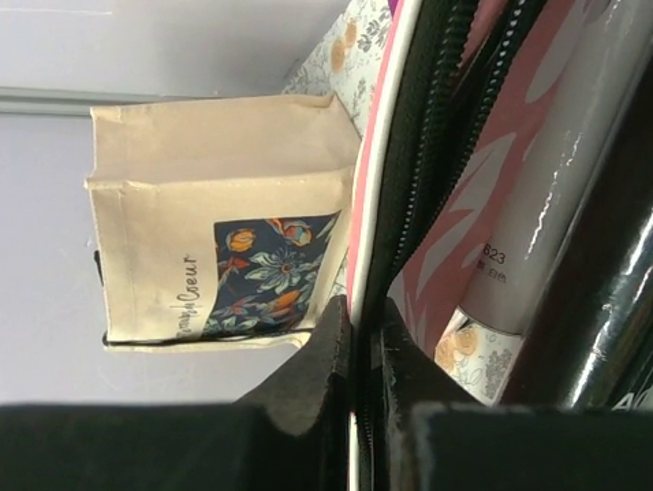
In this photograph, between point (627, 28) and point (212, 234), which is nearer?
point (627, 28)

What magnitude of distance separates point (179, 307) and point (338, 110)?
269mm

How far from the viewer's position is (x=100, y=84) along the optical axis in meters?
0.738

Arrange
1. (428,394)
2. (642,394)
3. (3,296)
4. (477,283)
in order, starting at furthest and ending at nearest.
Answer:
1. (3,296)
2. (477,283)
3. (642,394)
4. (428,394)

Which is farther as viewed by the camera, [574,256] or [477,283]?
[477,283]

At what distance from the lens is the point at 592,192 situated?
0.733ft

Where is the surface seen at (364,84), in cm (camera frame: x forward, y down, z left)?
(55.4, -16.8, -3.9)

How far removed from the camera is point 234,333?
664 millimetres

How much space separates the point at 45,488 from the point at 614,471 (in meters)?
0.033

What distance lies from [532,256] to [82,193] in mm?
670

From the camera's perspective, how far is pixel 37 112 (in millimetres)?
751

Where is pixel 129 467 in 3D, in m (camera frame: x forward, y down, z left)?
(0.032, 0.013, 0.012)

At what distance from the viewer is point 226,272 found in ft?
1.798

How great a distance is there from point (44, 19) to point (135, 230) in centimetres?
26.9

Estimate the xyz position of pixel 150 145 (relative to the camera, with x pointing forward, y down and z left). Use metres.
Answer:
(0.522, -0.095, 0.167)

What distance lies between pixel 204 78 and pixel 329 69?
0.211m

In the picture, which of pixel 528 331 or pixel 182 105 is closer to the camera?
pixel 528 331

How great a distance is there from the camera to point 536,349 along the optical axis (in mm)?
245

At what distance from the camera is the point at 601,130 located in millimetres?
225

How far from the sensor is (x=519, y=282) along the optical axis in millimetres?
276

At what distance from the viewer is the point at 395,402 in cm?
7.7

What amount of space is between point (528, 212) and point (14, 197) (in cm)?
70.0

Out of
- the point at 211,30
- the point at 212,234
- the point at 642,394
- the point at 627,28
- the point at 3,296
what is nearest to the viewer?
the point at 627,28
